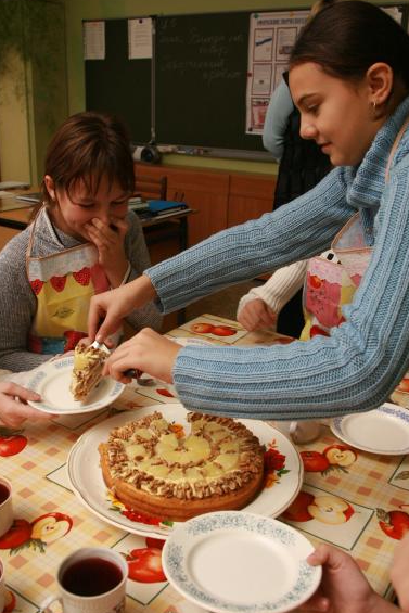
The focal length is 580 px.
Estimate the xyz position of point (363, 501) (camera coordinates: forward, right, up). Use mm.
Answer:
(1116, 307, -376)

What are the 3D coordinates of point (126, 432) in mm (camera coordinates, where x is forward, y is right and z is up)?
(1192, -160, -257)

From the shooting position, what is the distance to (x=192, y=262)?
4.82ft

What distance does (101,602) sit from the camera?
0.76 meters

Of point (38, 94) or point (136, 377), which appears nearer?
point (136, 377)

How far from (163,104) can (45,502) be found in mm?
4889

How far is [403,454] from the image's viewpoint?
4.10 ft

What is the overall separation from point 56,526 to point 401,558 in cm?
67

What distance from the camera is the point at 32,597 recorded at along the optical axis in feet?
2.83

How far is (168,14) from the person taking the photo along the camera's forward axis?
5.20m

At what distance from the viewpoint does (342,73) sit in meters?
1.10

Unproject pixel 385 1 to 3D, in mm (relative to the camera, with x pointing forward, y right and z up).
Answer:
(4284, 1326, 2231)

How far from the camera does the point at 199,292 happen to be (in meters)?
1.49

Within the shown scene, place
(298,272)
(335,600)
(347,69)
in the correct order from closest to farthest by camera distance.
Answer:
(335,600) → (347,69) → (298,272)

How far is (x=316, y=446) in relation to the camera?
130cm

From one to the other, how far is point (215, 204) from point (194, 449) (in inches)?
165

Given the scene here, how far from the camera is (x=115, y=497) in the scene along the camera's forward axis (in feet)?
3.49

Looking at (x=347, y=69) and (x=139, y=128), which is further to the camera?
(x=139, y=128)

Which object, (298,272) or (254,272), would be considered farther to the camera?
(298,272)

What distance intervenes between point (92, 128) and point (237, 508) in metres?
1.22

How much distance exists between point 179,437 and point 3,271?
0.85 metres

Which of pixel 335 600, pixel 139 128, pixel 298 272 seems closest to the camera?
pixel 335 600

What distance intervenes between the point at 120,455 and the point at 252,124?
4.37 metres
